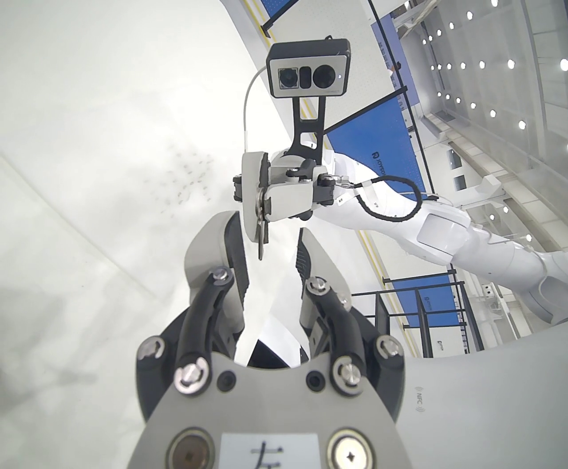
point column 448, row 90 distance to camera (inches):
238.9
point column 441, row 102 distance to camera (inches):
250.6
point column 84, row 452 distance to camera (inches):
6.0
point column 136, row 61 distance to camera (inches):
10.5
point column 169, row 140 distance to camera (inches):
11.3
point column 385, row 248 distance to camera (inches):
159.8
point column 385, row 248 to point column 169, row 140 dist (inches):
173.5
